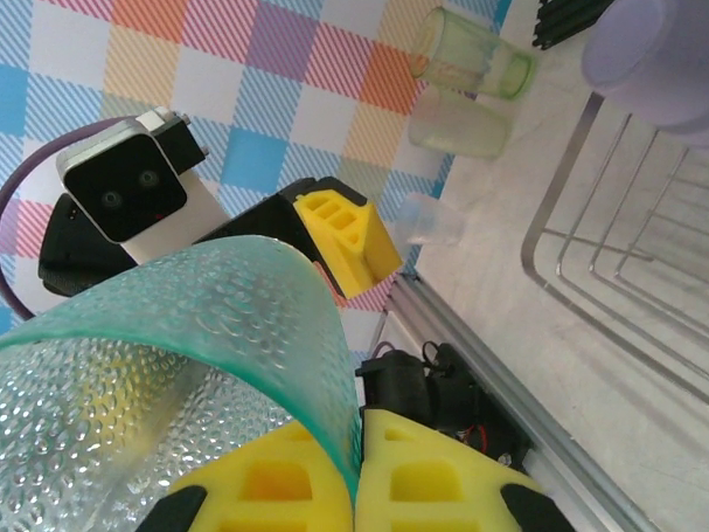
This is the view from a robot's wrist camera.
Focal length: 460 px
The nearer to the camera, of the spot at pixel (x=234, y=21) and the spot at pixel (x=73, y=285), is the spot at pixel (x=73, y=285).
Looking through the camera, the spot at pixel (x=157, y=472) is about 12.3 cm away.
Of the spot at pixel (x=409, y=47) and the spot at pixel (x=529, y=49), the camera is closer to the spot at pixel (x=529, y=49).
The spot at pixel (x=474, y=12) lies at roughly 70.1 cm from the camera.
